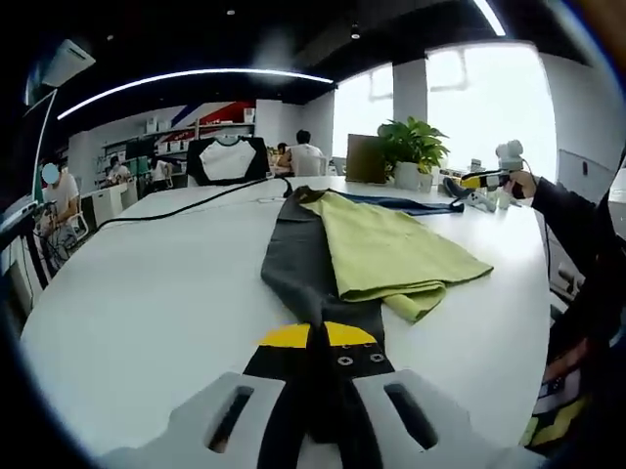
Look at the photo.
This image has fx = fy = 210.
viewer distance to the spot at (x=278, y=162) - 2.92 m
viewer distance to the spot at (x=428, y=112) - 2.11 m
viewer distance to the spot at (x=253, y=156) - 1.07 m
viewer distance to the spot at (x=233, y=64) - 2.60 m
